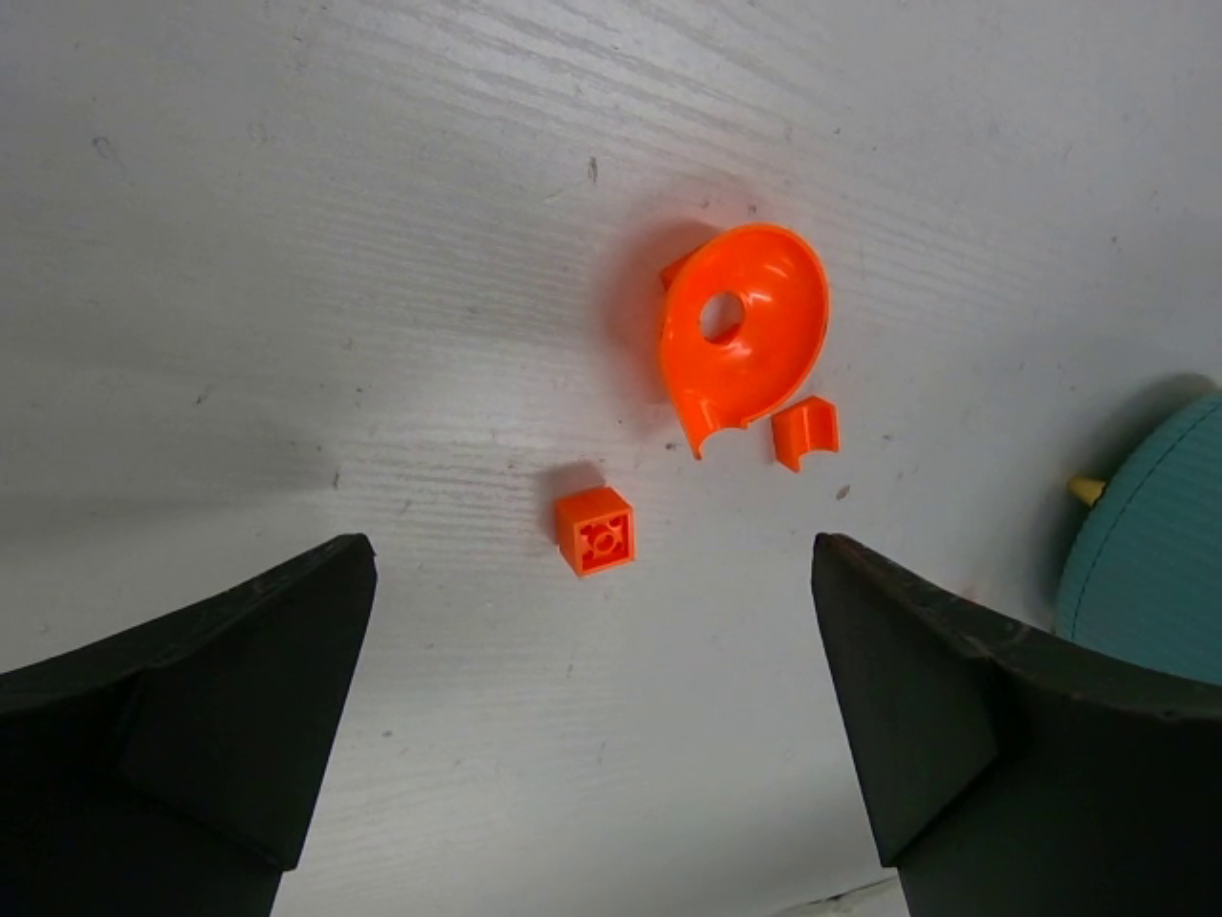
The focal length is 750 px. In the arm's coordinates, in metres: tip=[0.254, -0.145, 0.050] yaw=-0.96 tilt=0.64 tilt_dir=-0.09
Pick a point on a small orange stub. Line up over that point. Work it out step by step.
Small orange stub: pixel (596, 530)
Where the gripper would land: (519, 475)
Gap right in the picture: about 0.015 m
Gap up in the picture: about -0.013 m
Picture right, in the arm's axes = (cos(yaw), sin(yaw)) = (cos(-0.96), sin(-0.96)) = (0.574, -0.819)
Picture up, in the arm's axes = (-sin(yaw), cos(yaw)) = (0.819, 0.574)
Move = gap right * picture right + gap up * picture up = 0.015 * (0.574, -0.819) + (-0.013) * (0.819, 0.574) = (-0.002, -0.020) m
Target = tip + move = (0.254, -0.145) + (-0.002, -0.020) = (0.252, -0.165) m
Distance to move = sqrt((-0.002)^2 + (-0.020)^2) = 0.02010 m
Lined up to begin with (within 0.02 m)? 0.02010 >= 0.02, so no
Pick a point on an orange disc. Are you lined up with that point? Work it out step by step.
Orange disc: pixel (732, 377)
Where the gripper would land: (519, 475)
Gap right in the picture: about 0.050 m
Gap up in the picture: about 0.022 m
Picture right, in the arm's axes = (cos(yaw), sin(yaw)) = (cos(-0.96), sin(-0.96)) = (0.574, -0.819)
Picture up, in the arm's axes = (-sin(yaw), cos(yaw)) = (0.819, 0.574)
Move = gap right * picture right + gap up * picture up = 0.050 * (0.574, -0.819) + 0.022 * (0.819, 0.574) = (0.047, -0.028) m
Target = tip + move = (0.254, -0.145) + (0.047, -0.028) = (0.301, -0.173) m
Distance to move = sqrt(0.047^2 + (-0.028)^2) = 0.055 m
Lined up (within 0.02 m)? 0.055 >= 0.02, so no
